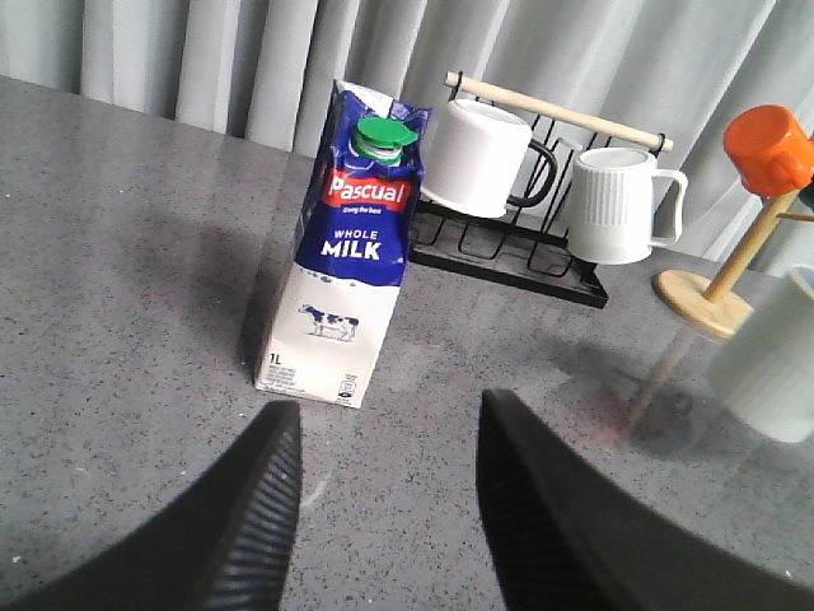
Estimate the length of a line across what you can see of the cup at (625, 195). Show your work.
Physical size ≈ 11.3 cm
Edges: (618, 264), (631, 149)
Size in pixels = √((631 − 618)² + (264 − 149)²) = 116 px
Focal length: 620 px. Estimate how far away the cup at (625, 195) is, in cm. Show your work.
Distance = focal length × physical size / size in pixels = 620 × 11.3 / 116 = 60.4 cm
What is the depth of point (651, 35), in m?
0.754
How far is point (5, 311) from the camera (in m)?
0.409
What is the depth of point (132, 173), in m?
0.605
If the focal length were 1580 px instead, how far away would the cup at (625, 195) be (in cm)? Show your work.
Distance = focal length × physical size / size in pixels = 1580 × 11.3 / 116 = 153.9 cm
